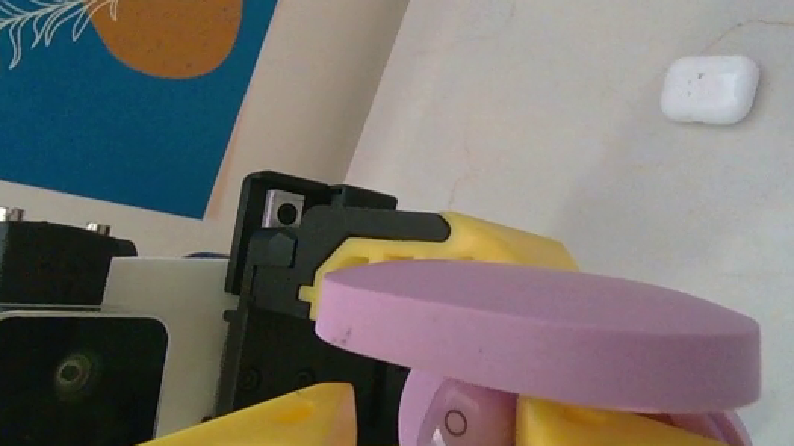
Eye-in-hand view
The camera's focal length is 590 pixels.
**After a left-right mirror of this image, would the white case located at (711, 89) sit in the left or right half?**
Left.

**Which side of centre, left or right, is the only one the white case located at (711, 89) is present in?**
Right.

